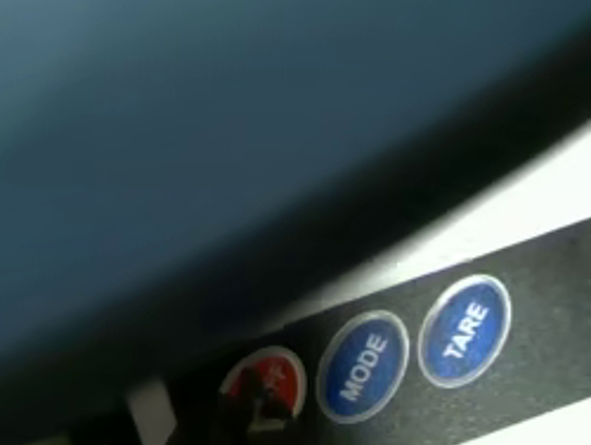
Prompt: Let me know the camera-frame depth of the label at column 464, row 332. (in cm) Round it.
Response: 10 cm

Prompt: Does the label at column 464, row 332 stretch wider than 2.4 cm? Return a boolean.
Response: False

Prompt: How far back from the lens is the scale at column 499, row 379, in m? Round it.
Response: 0.10 m

